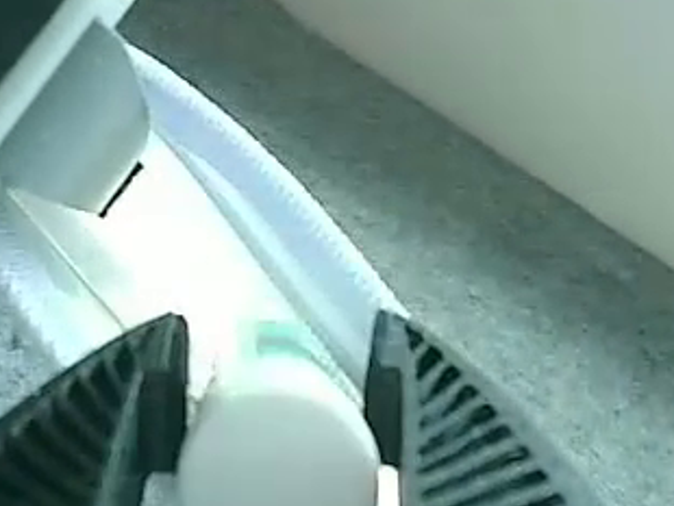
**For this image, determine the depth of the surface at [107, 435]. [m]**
about 0.107 meters

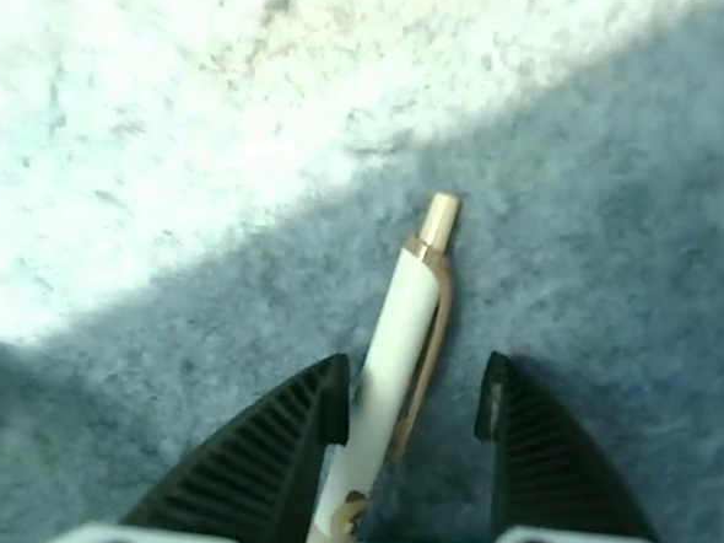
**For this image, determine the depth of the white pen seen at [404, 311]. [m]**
about 0.115 meters

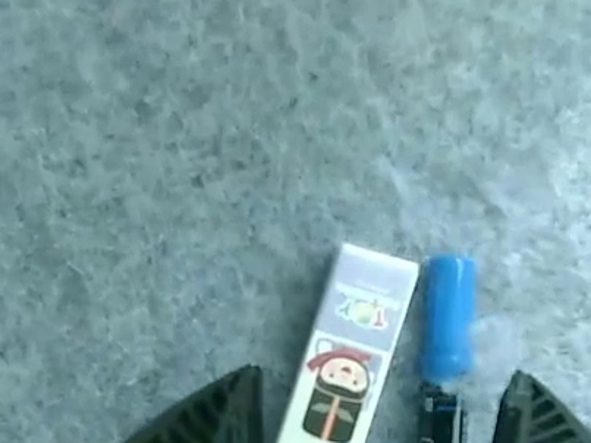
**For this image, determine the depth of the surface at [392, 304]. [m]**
about 0.123 meters

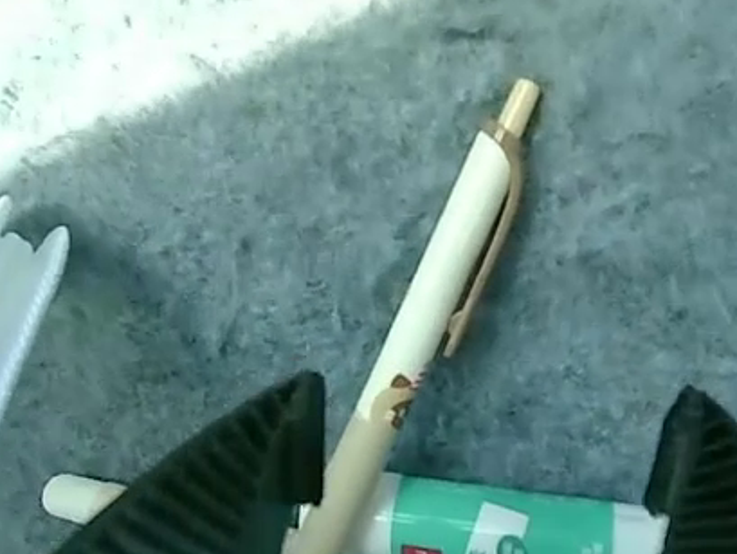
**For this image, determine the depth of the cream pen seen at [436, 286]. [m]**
about 0.169 meters

